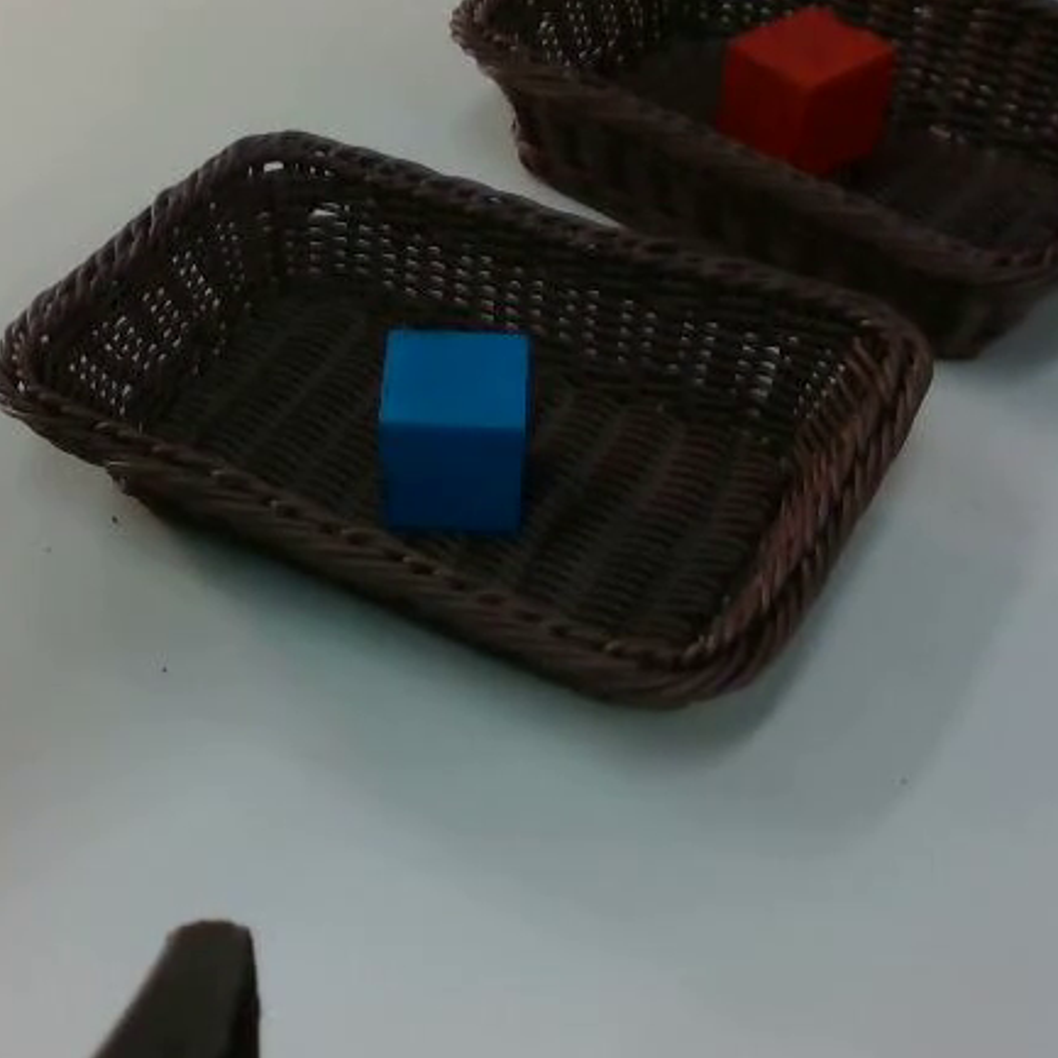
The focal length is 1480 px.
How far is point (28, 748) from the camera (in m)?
0.489
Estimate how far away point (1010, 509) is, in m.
0.538
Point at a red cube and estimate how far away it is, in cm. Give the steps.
Location: (807, 89)
Endpoints: (725, 60), (883, 113)
Size in the image = sqrt((883 - 725)^2 + (113 - 60)^2) = 167 px
Actual size ≈ 6.9 cm
Distance from the camera = focal length * actual size / size in the image = 1480 * 6.9 / 167 = 61.1 cm
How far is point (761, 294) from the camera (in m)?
0.527
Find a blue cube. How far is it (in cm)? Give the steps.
Location: (450, 431)
Endpoints: (449, 531), (459, 331)
Size in the image = sqrt((459 - 449)^2 + (531 - 331)^2) = 200 px
Actual size ≈ 6.9 cm
Distance from the camera = focal length * actual size / size in the image = 1480 * 6.9 / 200 = 51.1 cm
